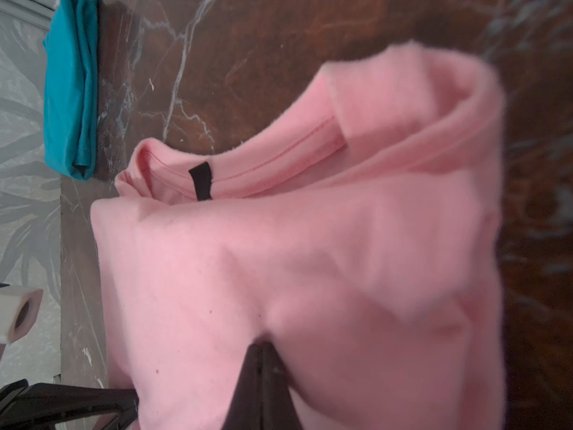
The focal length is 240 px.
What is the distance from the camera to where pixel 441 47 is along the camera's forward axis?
6.9 cm

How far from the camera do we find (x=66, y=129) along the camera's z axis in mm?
248

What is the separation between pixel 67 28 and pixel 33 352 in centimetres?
64.2

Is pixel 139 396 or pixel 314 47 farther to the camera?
pixel 139 396

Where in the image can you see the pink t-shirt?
(332, 253)

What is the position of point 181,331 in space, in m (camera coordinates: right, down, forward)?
(-0.053, 0.055, 0.117)

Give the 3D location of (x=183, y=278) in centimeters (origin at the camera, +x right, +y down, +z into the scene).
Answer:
(-4.9, 2.8, 11.0)

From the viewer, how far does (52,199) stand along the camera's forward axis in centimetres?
46.7

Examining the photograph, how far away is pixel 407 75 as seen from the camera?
2.79 inches

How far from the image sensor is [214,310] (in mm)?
102

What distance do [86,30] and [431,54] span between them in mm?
341

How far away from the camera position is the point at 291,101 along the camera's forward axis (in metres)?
0.10

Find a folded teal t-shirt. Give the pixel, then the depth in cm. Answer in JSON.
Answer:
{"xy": [70, 93], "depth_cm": 23.9}

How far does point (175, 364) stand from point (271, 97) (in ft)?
0.44

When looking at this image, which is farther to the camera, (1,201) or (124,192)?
(1,201)

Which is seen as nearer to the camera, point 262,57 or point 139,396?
point 262,57

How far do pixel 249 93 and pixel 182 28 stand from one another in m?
0.08

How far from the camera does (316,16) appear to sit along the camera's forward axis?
91mm

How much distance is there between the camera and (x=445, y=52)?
2.71 inches
